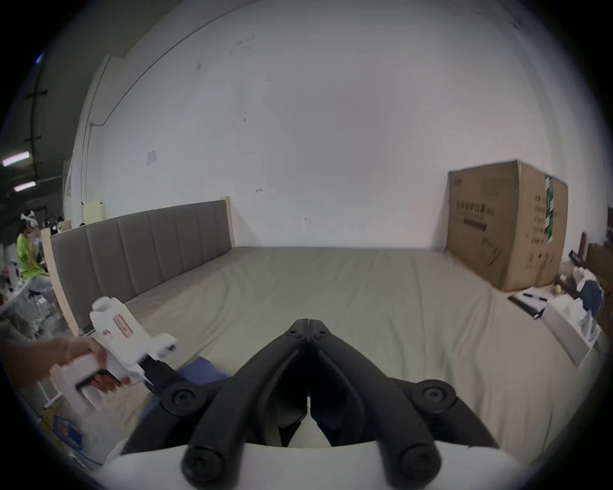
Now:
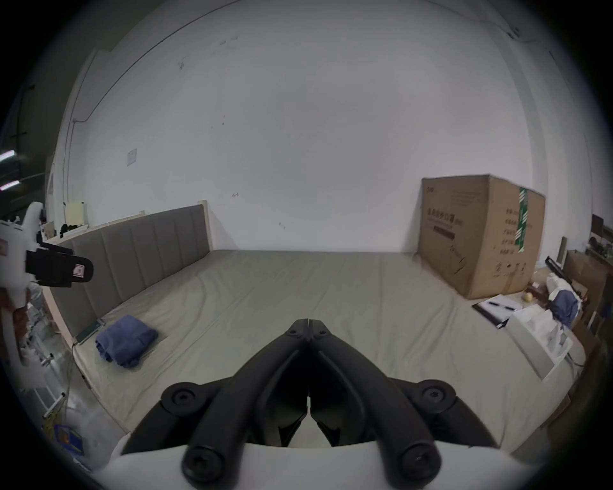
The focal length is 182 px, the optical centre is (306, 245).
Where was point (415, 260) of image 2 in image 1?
[445, 256]
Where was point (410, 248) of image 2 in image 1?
[439, 244]
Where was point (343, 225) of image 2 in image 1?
[371, 220]
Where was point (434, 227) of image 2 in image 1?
[464, 220]
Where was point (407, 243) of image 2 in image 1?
[436, 238]
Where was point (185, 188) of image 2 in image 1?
[207, 185]
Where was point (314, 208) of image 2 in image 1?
[341, 203]
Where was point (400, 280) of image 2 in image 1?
[434, 274]
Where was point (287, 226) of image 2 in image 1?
[313, 221]
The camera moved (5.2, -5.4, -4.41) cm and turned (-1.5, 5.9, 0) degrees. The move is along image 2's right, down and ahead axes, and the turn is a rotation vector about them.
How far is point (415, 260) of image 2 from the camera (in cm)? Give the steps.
Same point in image 1: (445, 256)
Lens distortion: too large to triangulate
Depth: about 96.0 cm
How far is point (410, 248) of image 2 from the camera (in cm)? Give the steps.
Same point in image 1: (439, 244)
Lens distortion: too large to triangulate
Depth: about 111.0 cm
